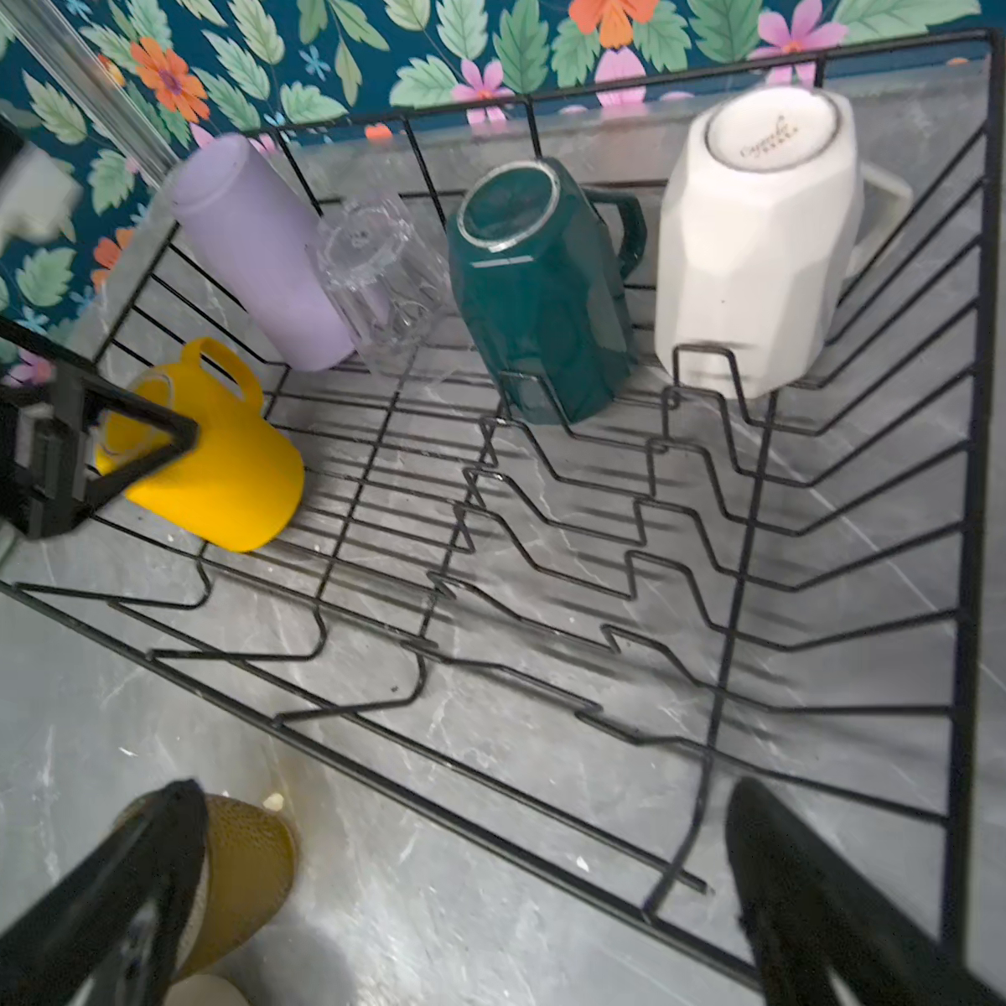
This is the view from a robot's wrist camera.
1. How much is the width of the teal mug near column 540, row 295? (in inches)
Approximately 3 in.
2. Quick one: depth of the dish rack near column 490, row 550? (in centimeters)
Roughly 34 cm.
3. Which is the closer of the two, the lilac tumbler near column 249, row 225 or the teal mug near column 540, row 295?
That would be the teal mug.
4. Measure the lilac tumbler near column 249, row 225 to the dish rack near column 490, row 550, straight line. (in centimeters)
Around 23 cm.
